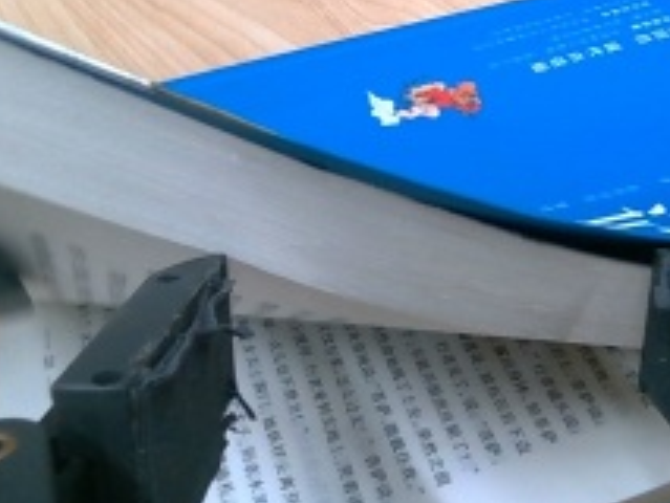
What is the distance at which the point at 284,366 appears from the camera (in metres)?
0.170

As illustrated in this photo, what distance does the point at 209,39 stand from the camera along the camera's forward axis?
11.41 inches

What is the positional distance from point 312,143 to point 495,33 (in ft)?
0.260

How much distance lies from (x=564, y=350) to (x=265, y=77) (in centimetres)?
12.9

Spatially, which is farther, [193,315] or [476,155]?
[476,155]

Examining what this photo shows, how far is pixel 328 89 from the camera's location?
0.716ft

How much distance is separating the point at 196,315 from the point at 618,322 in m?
0.088

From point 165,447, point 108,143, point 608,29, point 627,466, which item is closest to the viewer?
point 165,447

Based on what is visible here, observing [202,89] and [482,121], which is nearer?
[482,121]

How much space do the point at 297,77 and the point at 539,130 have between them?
0.267 feet

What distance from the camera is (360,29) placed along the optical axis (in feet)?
0.942

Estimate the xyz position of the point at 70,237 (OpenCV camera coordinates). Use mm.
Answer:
(-47, -3, 125)

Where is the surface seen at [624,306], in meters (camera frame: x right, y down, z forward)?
(0.055, 0.011, 0.127)

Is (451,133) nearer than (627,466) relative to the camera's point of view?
No

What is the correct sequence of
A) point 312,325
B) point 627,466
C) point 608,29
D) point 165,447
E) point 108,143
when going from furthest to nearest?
point 608,29, point 312,325, point 627,466, point 108,143, point 165,447

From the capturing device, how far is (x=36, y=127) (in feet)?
0.361

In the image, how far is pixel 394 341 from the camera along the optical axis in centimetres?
17.3

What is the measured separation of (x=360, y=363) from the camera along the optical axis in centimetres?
16.9

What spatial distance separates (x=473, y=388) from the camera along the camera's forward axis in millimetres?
163

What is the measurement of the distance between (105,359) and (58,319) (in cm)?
12.5

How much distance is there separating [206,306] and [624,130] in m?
0.145

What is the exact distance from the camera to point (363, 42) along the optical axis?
0.235m

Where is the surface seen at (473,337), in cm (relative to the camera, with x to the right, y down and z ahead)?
(3.5, 2.2, 17.1)
